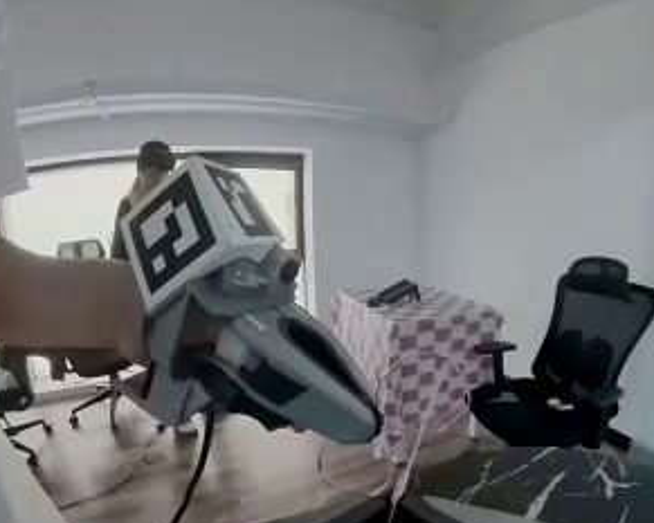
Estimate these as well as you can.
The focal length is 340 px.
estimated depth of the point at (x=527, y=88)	1.905m
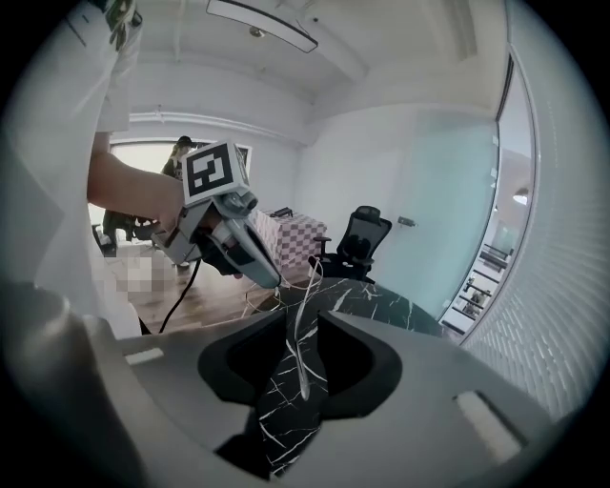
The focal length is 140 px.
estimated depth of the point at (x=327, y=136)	2.180m
